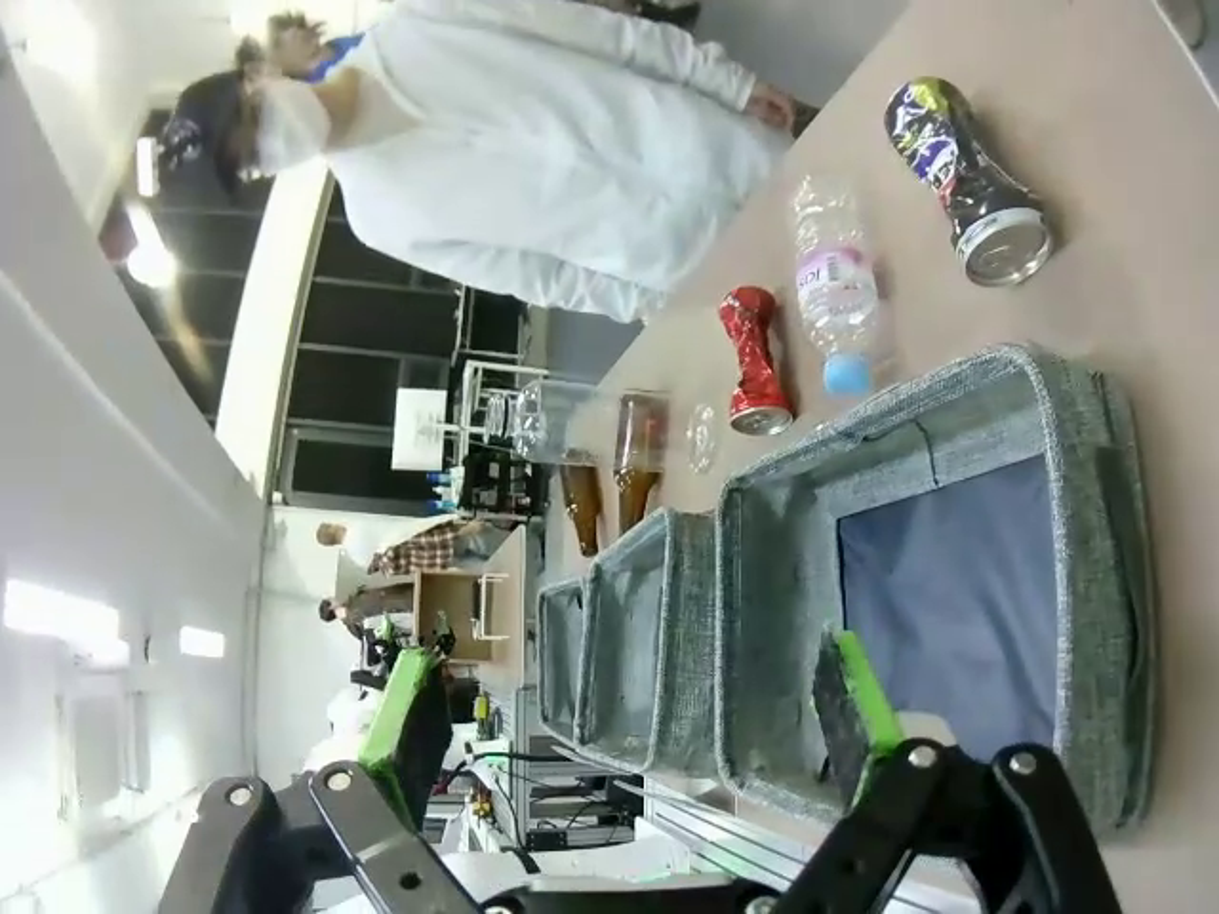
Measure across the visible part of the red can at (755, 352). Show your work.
Real size ≈ 13.0 cm
Edge pixels: (748, 285), (764, 435)
Size in the image = √((764 − 748)² + (435 − 285)²) = 151 px
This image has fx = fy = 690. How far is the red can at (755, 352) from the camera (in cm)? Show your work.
Distance = focal length × real size / size in the image = 690 × 13.0 / 151 = 59.4 cm
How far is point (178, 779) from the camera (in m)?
3.120
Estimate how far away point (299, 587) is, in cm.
468.2
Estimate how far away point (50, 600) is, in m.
2.142
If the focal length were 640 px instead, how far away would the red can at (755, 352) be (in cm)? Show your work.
Distance = focal length × real size / size in the image = 640 × 13.0 / 151 = 55.1 cm
